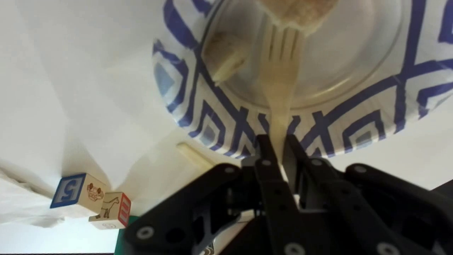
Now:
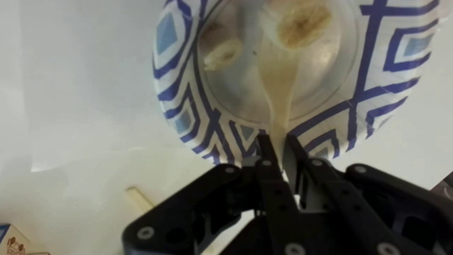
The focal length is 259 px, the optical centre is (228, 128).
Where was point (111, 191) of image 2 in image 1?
[163, 146]
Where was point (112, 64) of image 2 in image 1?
[136, 24]
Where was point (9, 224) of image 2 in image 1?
[85, 173]
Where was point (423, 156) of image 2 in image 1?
out of view
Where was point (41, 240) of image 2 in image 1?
[114, 183]
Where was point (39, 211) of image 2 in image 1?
[105, 163]
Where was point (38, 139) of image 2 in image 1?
[85, 106]
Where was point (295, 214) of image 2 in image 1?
on the gripper
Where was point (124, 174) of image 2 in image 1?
[171, 131]
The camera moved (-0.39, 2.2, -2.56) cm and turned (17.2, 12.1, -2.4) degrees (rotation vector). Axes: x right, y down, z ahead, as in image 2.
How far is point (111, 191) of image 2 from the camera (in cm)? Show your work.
In image 1: (163, 146)
Lens distortion: small
With the camera's turn undone = (163, 146) rotated by (-17.2, -12.1, 2.4) degrees = (90, 229)
Shift in y = 229 - 191 = 38 px
Pixels from centre = 229 - 128 = 101 px
Depth = (focal length · move down - pixels from centre · move ahead) / shift = (259 · 2.2 - 101 · (-2.56)) / 38 = (569.8 - (-258.56)) / 38 = 828.36 / 38 = 21.8 cm
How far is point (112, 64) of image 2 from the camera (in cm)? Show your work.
In image 1: (136, 24)
Lens distortion: small
With the camera's turn undone = (136, 24) rotated by (-17.2, -12.1, 2.4) degrees = (81, 96)
Shift in y = 96 - 64 = 32 px
Pixels from centre = 96 - 128 = -32 px
Depth = (focal length · move down - pixels from centre · move ahead) / shift = (259 · 2.2 - (-32) · (-2.56)) / 32 = (569.8 - 81.92) / 32 = 487.88 / 32 = 15.2 cm
